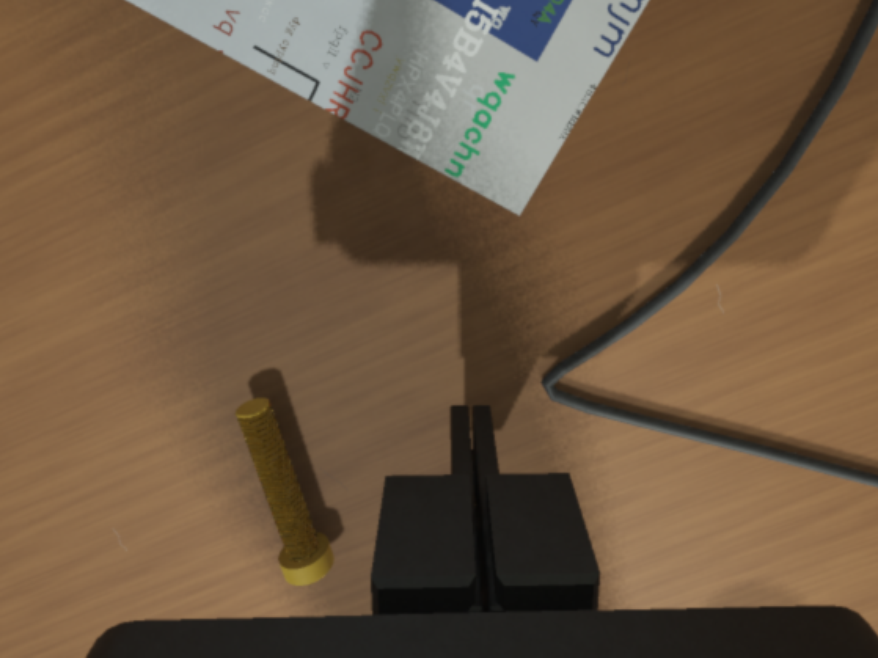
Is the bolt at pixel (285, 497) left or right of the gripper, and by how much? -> Left: 1.7 in.
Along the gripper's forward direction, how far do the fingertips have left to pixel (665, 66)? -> Approximately 0.3 in.
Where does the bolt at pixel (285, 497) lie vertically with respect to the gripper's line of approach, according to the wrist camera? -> Down: 0.6 in.
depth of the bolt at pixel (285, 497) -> Approximately 6.3 in.
